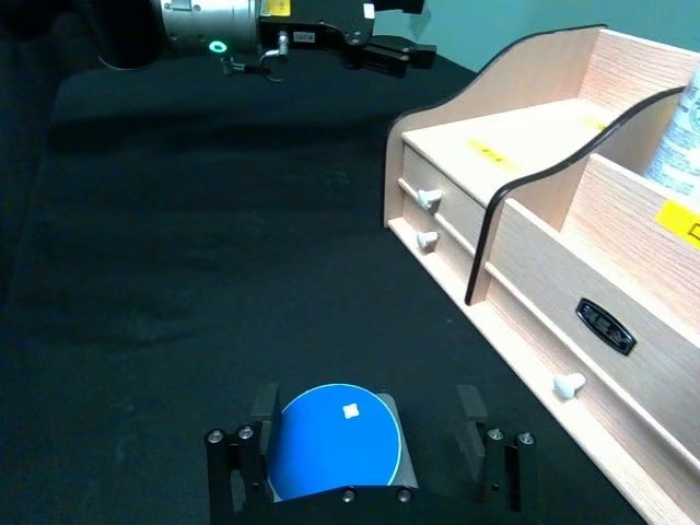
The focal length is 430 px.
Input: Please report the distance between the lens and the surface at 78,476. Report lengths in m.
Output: 0.214
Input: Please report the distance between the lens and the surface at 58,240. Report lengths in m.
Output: 0.358
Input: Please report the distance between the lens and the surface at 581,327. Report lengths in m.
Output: 0.209
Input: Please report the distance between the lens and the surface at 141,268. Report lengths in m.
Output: 0.330
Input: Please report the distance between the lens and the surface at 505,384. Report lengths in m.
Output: 0.252
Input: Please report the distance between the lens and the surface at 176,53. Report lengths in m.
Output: 0.372
